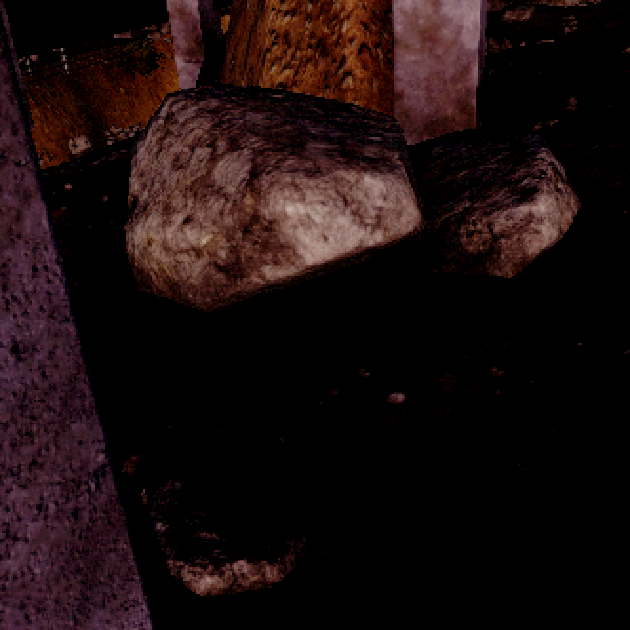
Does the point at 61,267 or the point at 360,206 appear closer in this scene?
the point at 61,267

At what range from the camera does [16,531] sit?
597mm

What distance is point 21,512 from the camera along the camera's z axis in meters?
0.60

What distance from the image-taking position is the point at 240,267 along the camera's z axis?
102 inches

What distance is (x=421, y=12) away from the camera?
14.1 feet

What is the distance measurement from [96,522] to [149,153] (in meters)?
2.53

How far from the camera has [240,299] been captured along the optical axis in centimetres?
288

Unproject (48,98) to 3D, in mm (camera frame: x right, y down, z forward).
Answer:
(-5011, -4110, 10498)

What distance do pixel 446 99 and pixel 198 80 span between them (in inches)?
275

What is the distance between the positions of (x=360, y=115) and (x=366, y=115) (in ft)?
0.14

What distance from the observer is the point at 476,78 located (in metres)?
4.45

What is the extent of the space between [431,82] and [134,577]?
4.43 meters

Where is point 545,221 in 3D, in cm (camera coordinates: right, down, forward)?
(94, -41, 265)

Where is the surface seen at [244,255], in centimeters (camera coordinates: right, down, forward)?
(-30, -26, 254)

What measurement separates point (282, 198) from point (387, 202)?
41cm

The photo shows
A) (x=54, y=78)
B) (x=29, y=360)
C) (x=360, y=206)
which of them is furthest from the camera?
(x=54, y=78)

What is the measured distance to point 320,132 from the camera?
2.58 metres

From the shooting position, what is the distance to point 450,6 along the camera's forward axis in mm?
4236

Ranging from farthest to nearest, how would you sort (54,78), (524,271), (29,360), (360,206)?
(54,78), (524,271), (360,206), (29,360)

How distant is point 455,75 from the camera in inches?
176

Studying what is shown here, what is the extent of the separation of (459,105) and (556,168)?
2.02m

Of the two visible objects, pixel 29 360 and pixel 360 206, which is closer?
pixel 29 360
